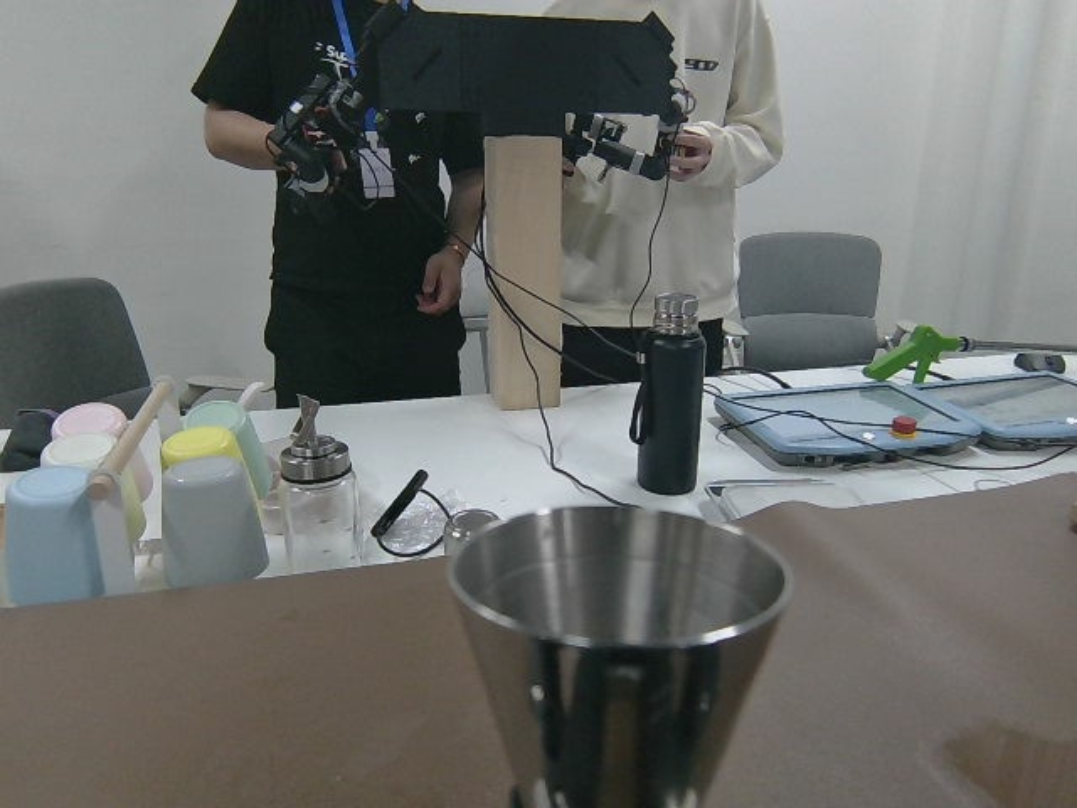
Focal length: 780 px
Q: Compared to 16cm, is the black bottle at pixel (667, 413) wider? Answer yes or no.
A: No
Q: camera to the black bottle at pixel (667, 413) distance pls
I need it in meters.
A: Around 0.874m
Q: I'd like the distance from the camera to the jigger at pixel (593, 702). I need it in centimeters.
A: Around 18.0cm
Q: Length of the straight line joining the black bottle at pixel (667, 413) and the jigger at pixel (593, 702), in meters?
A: Around 0.709m
